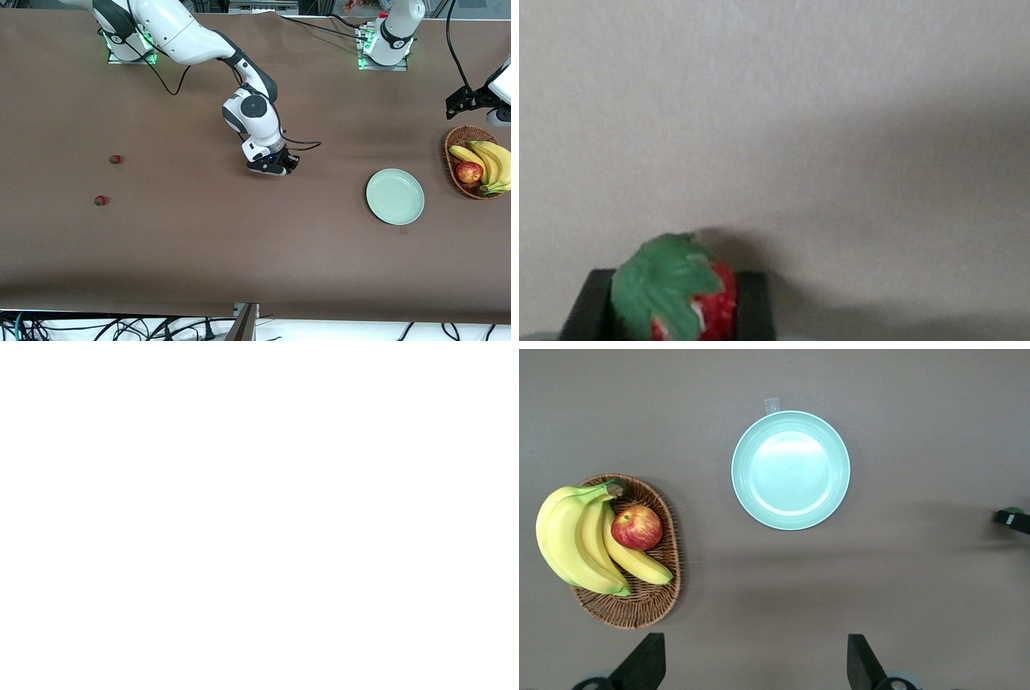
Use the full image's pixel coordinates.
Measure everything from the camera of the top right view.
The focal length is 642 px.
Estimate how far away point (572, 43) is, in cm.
17.7
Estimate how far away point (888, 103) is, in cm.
14.9
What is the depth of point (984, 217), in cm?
14.2
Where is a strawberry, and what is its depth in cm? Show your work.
Location: (678, 315)
Endpoints: (612, 308), (736, 308)
Span in the image = 736 - 612 = 124 px
Physical span: about 2.7 cm
Distance from the camera = focal length * physical span / span in the image = 642 * 2.7 / 124 = 14.0 cm
